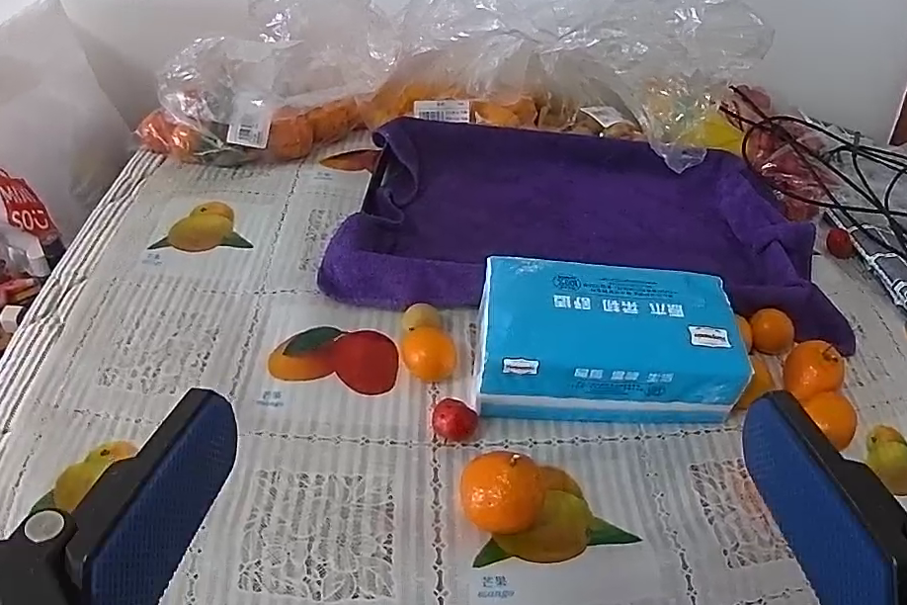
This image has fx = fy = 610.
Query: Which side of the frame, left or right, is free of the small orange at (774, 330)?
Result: left
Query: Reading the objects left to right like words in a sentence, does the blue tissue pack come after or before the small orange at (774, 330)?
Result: before
